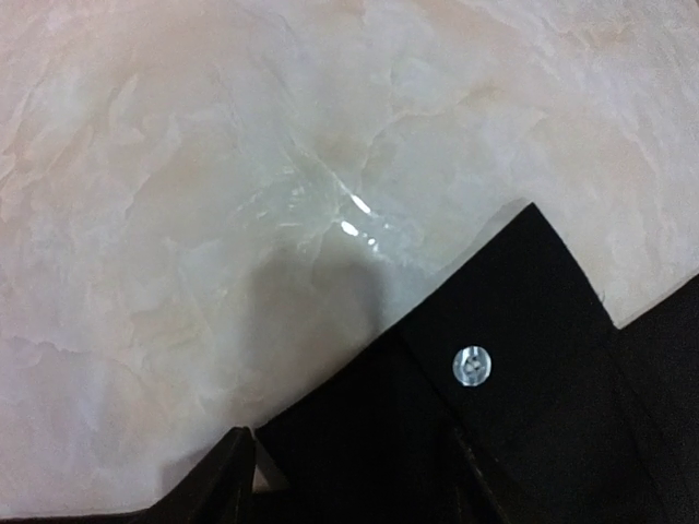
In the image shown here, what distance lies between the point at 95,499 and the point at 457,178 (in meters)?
0.16

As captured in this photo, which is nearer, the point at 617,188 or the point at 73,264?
the point at 73,264

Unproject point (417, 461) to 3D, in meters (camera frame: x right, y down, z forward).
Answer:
(0.020, 0.059, 0.095)

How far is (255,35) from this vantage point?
0.354 ft

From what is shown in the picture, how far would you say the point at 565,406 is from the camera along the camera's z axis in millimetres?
101

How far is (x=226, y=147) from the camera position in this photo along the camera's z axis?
10.4 centimetres

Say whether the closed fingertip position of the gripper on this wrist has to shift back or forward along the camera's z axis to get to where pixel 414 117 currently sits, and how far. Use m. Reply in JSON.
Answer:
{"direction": "forward", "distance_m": 0.018}

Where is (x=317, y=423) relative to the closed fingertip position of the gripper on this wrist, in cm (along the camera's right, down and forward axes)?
(-0.9, -0.6, 0.4)

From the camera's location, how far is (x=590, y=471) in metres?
0.10

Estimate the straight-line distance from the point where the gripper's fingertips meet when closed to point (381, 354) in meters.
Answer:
0.03

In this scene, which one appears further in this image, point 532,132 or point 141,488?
point 532,132

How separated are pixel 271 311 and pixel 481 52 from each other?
4.54 inches

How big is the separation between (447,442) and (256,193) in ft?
0.29

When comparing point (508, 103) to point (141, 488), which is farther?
point (508, 103)

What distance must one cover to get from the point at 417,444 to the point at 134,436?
0.09 meters

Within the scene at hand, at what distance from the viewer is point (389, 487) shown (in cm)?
9.4

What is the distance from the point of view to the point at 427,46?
114 mm

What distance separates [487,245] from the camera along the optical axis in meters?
0.11

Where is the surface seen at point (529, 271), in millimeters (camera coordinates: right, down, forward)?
(57, 5, 107)

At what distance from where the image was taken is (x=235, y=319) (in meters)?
0.10

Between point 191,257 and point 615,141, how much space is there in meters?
0.16

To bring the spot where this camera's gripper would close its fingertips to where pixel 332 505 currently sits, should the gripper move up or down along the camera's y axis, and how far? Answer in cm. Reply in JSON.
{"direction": "down", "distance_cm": 2.1}

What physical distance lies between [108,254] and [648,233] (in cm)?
19.9

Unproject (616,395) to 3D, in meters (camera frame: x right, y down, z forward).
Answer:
(0.098, 0.051, 0.104)

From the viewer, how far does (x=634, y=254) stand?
118 millimetres
